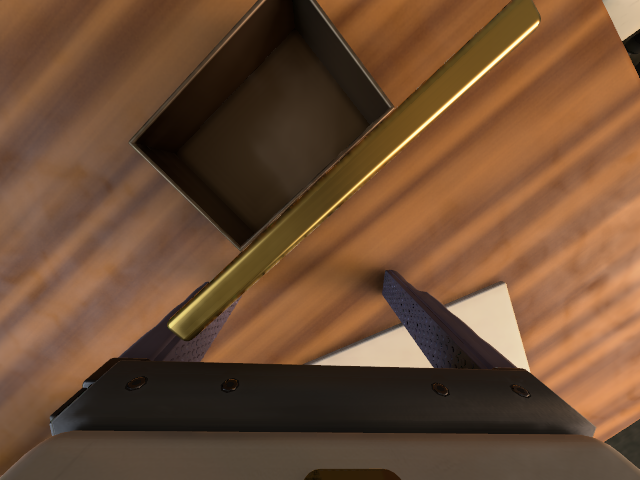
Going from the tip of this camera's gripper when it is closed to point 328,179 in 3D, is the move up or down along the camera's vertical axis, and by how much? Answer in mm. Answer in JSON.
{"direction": "up", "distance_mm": 48}

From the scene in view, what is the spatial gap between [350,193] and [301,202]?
0.011 m

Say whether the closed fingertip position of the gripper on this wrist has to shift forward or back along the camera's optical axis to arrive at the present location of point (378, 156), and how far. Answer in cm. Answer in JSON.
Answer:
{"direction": "back", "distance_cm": 15.4}

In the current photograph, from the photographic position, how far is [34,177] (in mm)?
177

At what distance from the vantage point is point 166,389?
0.197ft

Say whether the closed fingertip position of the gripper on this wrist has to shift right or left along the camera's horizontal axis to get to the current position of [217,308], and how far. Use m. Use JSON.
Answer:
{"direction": "left", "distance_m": 0.022}

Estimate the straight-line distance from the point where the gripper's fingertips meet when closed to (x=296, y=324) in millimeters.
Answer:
48

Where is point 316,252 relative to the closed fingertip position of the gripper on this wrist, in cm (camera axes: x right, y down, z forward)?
(0.0, -2.4, -0.5)

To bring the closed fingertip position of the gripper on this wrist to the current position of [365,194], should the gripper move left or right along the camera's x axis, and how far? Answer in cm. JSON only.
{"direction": "right", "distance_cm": 4.1}

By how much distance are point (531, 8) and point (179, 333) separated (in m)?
0.106

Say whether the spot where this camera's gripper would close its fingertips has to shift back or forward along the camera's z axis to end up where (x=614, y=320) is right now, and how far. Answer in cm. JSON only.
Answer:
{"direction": "forward", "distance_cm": 2.3}

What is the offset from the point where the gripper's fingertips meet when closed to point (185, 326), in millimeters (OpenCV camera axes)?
(-31, -13, -147)

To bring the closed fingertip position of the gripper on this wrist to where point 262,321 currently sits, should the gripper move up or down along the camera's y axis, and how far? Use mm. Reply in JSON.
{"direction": "down", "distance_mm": 40}

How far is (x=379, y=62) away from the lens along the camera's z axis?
17.1cm

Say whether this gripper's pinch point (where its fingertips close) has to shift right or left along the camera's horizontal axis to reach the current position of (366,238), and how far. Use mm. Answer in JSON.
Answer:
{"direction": "right", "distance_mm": 43}

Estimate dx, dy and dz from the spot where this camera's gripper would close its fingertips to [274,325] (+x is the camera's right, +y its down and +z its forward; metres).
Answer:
(-0.038, 0.044, 0.008)

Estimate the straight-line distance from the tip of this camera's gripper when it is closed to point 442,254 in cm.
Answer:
11.3

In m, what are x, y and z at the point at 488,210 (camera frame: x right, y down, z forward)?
(0.144, -0.025, 0.199)

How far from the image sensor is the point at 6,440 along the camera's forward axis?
227 millimetres
